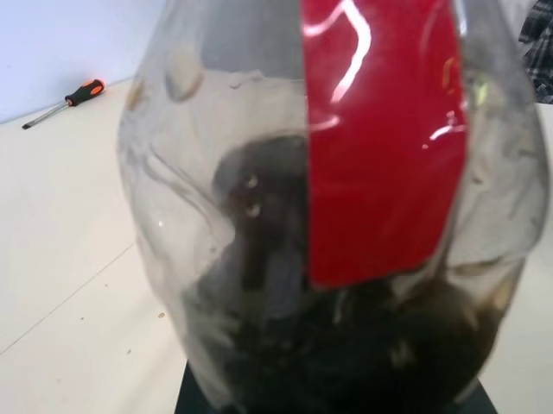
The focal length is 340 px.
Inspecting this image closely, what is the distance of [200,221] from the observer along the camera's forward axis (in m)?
0.220

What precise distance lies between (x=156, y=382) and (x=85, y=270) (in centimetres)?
12.5

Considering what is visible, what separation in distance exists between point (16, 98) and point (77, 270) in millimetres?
422

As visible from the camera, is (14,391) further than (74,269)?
No

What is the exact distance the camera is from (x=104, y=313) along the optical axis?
9.76 inches

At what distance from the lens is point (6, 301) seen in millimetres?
256

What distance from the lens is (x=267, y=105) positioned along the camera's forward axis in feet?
0.755

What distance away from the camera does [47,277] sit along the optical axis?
274 millimetres

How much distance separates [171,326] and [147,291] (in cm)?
3.9

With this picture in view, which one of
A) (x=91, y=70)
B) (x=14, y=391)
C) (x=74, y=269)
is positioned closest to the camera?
(x=14, y=391)

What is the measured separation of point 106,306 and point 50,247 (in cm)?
9.9

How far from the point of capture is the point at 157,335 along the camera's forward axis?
0.234 meters

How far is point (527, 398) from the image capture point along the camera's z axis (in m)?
0.194

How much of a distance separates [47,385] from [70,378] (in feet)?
0.041

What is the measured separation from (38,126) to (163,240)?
1.444ft

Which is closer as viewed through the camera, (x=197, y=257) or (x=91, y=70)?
(x=197, y=257)

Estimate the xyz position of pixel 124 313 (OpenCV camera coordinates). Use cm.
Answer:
(-11.2, 7.7, 24.8)

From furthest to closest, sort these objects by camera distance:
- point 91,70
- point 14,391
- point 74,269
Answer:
point 91,70 > point 74,269 > point 14,391

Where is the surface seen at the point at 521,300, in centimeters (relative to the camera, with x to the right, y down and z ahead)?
(17.9, 6.6, 24.3)

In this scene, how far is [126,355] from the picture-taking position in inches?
8.77

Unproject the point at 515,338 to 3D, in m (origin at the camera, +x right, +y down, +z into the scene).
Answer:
(0.159, 0.086, 0.222)

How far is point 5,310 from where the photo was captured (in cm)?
24.9
